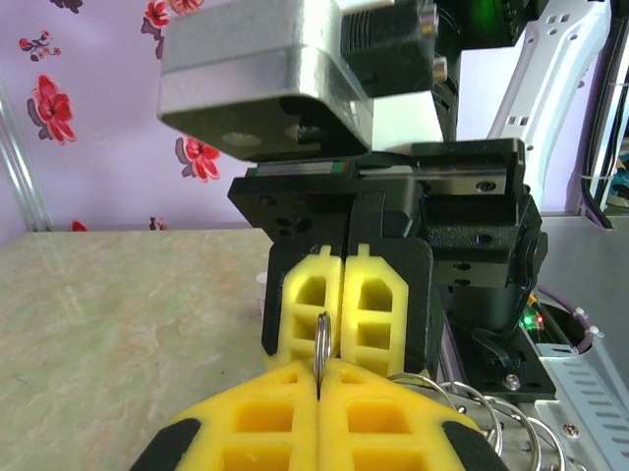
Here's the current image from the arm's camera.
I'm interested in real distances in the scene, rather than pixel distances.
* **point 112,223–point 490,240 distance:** 0.797 m.
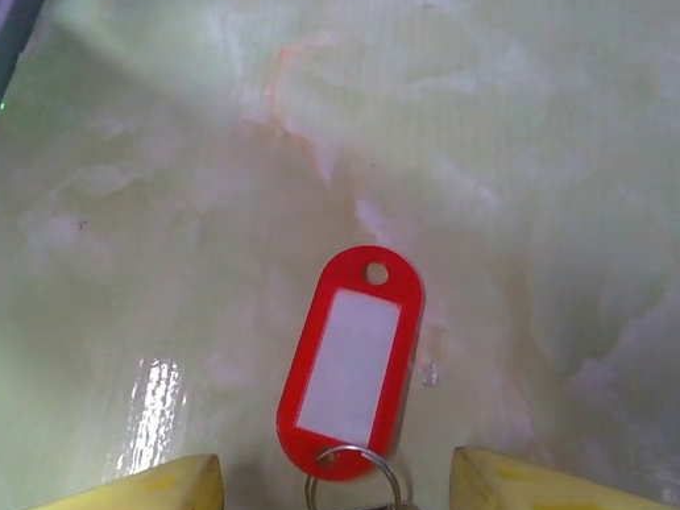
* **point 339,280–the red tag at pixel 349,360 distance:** 0.018 m.
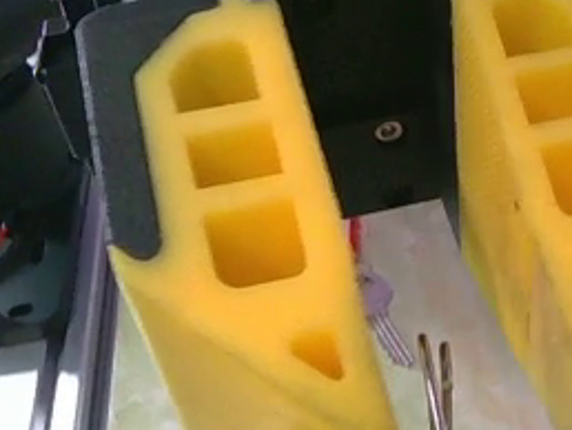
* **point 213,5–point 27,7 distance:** 0.287 m.
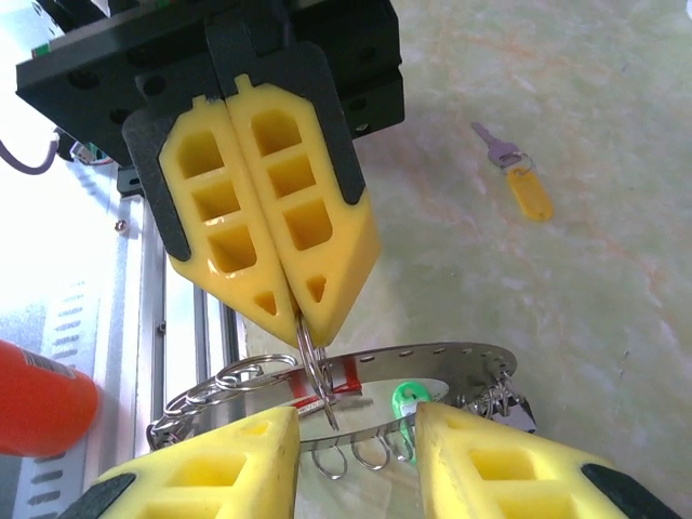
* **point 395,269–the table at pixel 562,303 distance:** 0.110 m.
